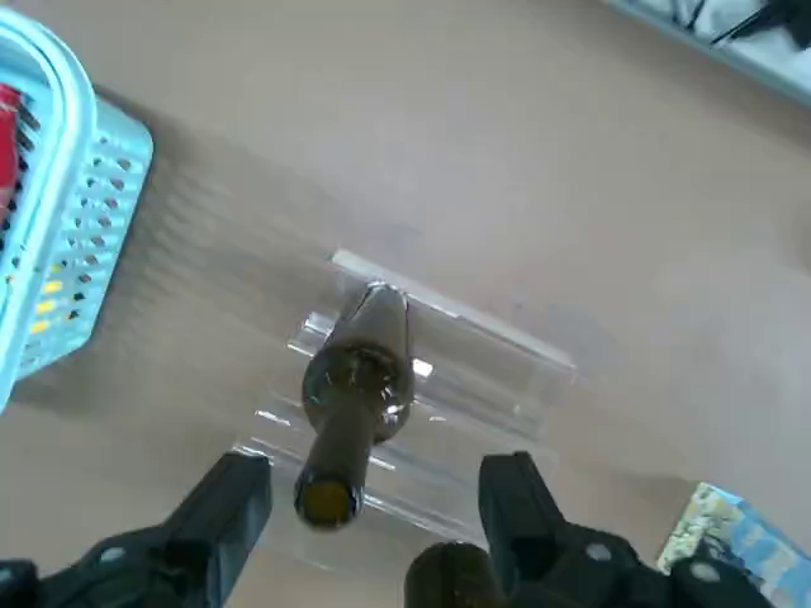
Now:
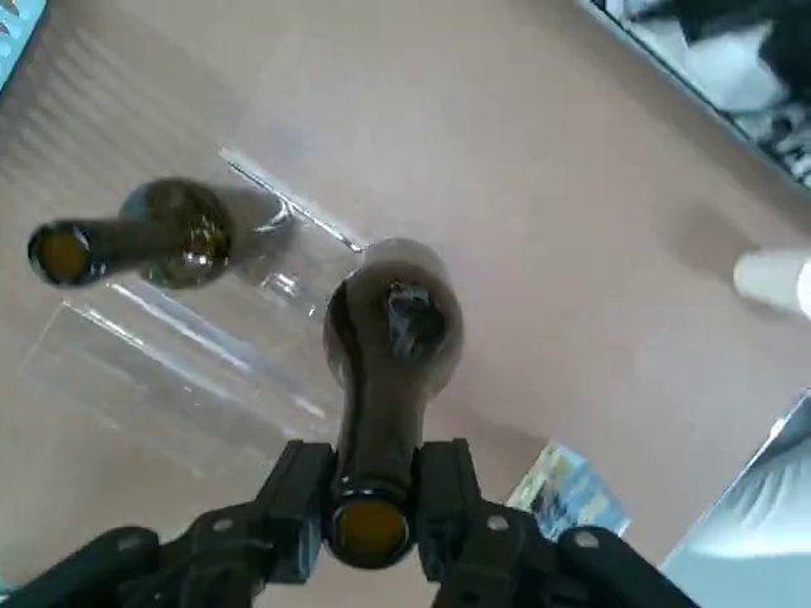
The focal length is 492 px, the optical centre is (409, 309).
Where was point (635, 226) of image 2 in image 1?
[761, 249]
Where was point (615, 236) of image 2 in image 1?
[740, 263]
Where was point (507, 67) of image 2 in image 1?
[603, 115]
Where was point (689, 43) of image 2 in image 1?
[802, 46]
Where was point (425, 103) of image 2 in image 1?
[523, 167]
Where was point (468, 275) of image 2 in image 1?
[591, 331]
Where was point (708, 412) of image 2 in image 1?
out of view
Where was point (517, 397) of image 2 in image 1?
[659, 443]
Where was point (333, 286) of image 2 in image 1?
[458, 365]
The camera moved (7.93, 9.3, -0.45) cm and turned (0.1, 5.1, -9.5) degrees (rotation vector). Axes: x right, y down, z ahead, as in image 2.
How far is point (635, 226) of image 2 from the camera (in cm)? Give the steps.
Same point in image 1: (761, 249)
Lens distortion: small
Without the rotation = (761, 249) rotated by (-0.1, -5.1, 9.5) degrees = (703, 305)
Disparity in y = 305 − 226 = 79 px
Pixels from centre = 305 − 309 = -4 px
Depth = (focal length × move down − pixels from centre × move ahead) ÷ disparity = (492 × 9.3 − (-4) × (-0.45)) ÷ 79 = (4575.6 − 1.8) ÷ 79 = 4573.8 ÷ 79 = 57.9 cm
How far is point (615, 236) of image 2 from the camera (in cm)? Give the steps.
Same point in image 1: (740, 263)
Lens distortion: small
Without the rotation = (740, 263) rotated by (-0.1, -5.1, 9.5) degrees = (683, 315)
Disparity in y = 315 − 236 = 79 px
Pixels from centre = 315 − 309 = 6 px
Depth = (focal length × move down − pixels from centre × move ahead) ÷ disparity = (492 × 9.3 − 6 × (-0.45)) ÷ 79 = (4575.6 − (-2.7)) ÷ 79 = 4578.3 ÷ 79 = 58.0 cm
